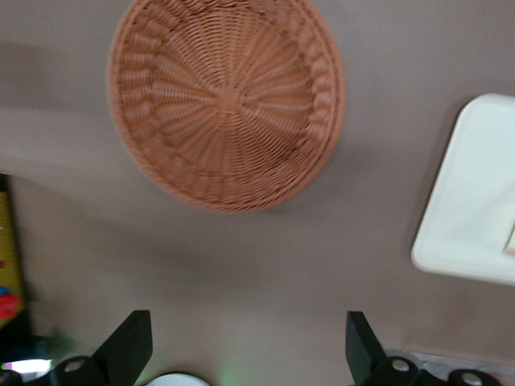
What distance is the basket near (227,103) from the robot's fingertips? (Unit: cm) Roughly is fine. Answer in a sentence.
Measured from the fingertips, the basket near (227,103) is 35 centimeters away.
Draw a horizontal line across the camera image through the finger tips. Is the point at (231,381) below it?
Yes.
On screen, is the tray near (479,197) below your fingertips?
No.
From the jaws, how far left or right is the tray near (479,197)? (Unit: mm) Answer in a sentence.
The sideways correction needed to align the end effector with the tray near (479,197) is 311 millimeters to the right.
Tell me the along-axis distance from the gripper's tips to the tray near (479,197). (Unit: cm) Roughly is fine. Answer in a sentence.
The tray near (479,197) lies ahead of the gripper tips, along the gripper axis, by 32 centimeters.
